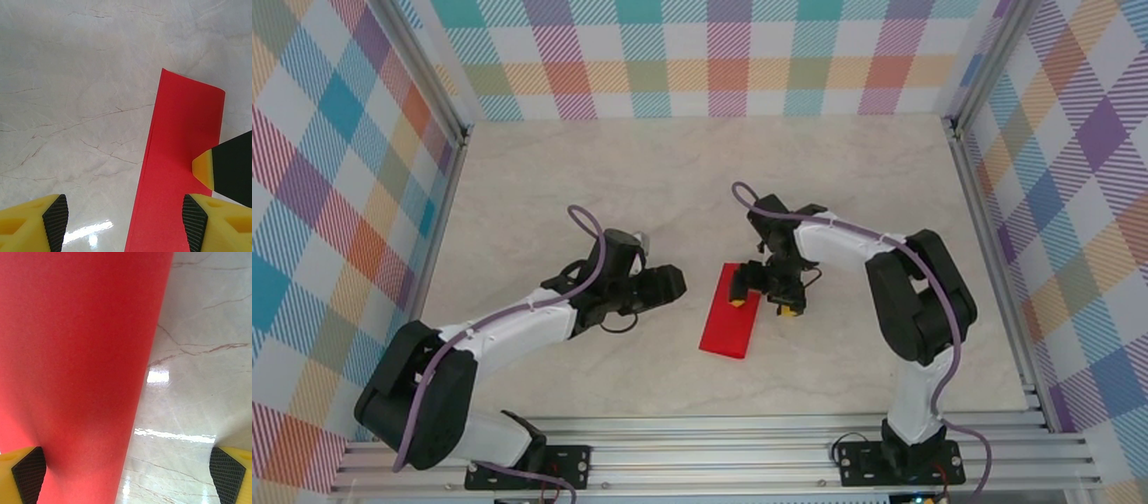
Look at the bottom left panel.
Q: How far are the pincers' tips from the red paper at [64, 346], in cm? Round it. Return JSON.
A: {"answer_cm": 6}
